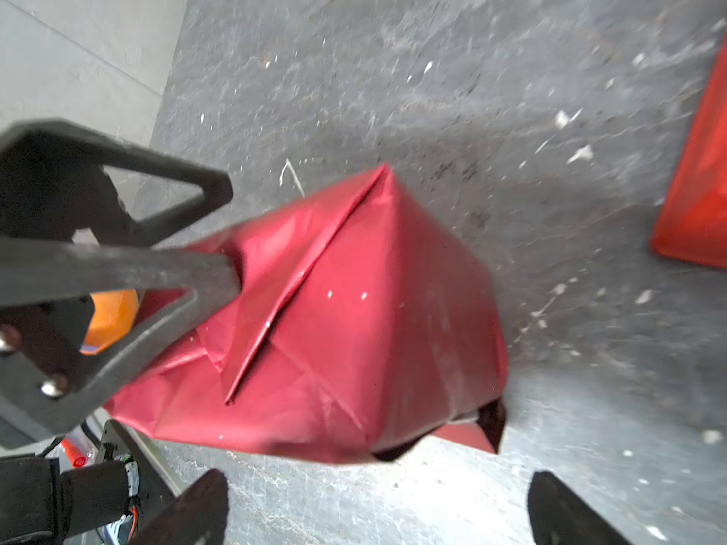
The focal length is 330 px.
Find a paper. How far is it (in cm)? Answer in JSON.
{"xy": [362, 332], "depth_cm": 8.3}
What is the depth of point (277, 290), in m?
0.102
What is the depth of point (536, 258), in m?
0.192
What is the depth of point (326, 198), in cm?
10.3
